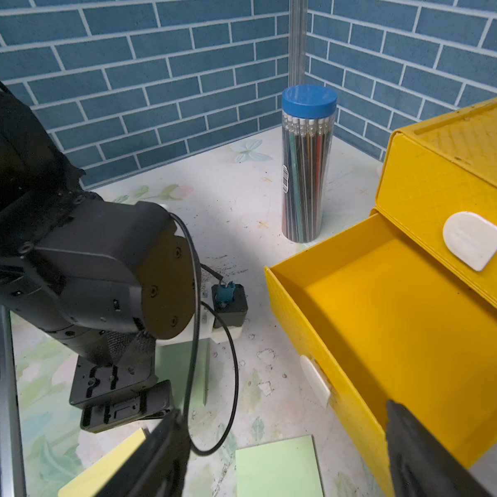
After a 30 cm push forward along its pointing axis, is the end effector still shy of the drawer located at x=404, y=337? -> no
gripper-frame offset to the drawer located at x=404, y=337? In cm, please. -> right: 11.5 cm / down: 9.9 cm / forward: 15.1 cm
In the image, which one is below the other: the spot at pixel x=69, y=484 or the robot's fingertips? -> the spot at pixel x=69, y=484
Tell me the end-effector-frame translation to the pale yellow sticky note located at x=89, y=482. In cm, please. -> left: 18.2 cm / down: 20.0 cm / forward: 8.1 cm
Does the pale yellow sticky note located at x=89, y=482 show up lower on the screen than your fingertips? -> yes
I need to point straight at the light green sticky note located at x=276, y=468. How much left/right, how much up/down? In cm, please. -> left: 0.9 cm / down: 20.0 cm
